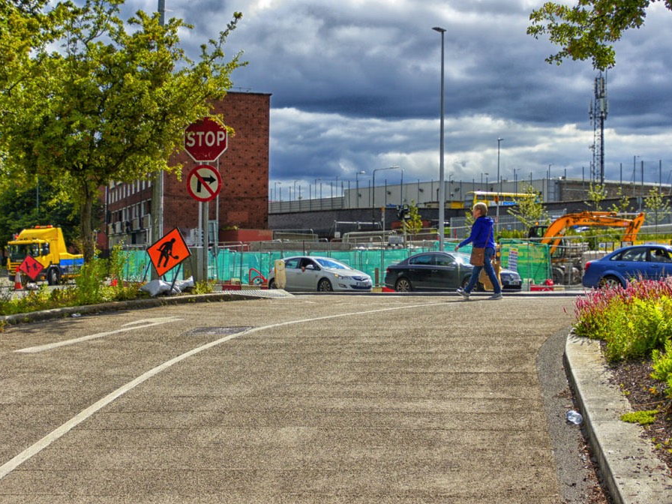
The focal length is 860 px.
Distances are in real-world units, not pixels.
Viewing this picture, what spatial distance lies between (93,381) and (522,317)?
564cm

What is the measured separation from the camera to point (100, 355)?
9.13 meters

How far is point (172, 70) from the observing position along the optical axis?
53.5 ft

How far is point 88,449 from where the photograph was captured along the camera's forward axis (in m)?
5.77

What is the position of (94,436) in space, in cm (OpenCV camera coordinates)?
(-169, 129, 609)

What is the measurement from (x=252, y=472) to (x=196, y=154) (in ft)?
40.0

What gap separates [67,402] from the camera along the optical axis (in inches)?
279

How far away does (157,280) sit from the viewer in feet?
52.0

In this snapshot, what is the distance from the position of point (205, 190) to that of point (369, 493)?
1201 cm

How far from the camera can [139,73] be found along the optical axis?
1594cm

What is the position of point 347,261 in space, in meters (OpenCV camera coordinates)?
(0.46, 0.37, 34.09)

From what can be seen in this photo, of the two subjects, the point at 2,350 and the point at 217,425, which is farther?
the point at 2,350

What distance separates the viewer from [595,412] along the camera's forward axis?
5.76 m

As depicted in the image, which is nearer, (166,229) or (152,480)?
(152,480)

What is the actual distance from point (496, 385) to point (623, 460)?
2.45 m

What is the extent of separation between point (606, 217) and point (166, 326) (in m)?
29.5

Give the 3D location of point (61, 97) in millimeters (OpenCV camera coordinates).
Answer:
(-4808, -2704, 15200)

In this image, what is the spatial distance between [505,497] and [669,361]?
6.37 feet

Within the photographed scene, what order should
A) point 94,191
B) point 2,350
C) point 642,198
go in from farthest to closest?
point 642,198 → point 94,191 → point 2,350

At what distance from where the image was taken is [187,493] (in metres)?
4.85

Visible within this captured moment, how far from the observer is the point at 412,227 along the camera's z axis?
70241mm

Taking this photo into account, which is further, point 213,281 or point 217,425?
point 213,281

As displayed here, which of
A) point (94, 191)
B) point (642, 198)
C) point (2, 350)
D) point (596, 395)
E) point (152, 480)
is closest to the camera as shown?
point (152, 480)
